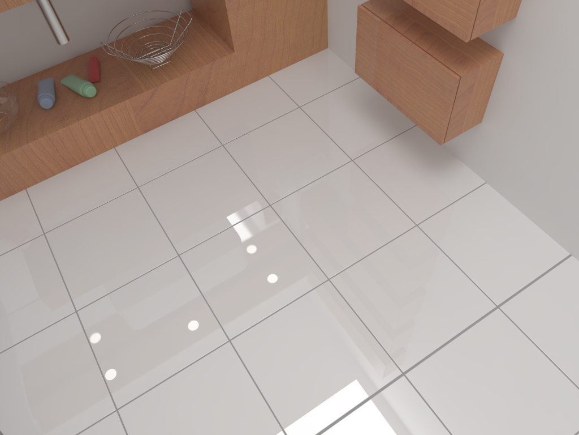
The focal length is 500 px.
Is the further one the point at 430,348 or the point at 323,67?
the point at 323,67

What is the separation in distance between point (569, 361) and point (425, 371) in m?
0.37

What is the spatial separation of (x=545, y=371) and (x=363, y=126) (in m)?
0.98

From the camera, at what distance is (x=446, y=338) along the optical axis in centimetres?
134

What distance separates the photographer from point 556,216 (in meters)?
1.44

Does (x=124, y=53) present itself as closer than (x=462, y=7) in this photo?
No

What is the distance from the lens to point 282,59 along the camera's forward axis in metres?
2.00

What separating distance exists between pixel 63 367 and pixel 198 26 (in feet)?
4.35

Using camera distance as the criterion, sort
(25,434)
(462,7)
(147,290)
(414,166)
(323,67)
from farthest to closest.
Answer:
(323,67)
(414,166)
(147,290)
(25,434)
(462,7)

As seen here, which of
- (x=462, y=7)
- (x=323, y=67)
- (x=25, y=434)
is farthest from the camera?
(x=323, y=67)

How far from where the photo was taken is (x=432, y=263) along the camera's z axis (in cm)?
148

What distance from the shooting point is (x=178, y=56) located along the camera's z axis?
186 centimetres

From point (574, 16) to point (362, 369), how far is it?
3.17 feet

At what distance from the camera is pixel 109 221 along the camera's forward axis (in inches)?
65.0

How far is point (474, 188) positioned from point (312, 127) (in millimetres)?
604

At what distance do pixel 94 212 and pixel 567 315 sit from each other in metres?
1.46

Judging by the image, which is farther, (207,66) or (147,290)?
(207,66)

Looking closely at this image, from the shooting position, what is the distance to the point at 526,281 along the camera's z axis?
142cm

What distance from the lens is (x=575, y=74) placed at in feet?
3.83

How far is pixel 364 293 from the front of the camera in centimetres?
144

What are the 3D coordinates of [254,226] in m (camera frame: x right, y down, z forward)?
(-0.11, 0.03, 1.60)

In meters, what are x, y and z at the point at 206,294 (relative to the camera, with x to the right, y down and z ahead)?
(-0.24, 0.22, 1.47)

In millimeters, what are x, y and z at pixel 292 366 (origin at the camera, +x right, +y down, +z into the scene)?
(7, 393, 1327)
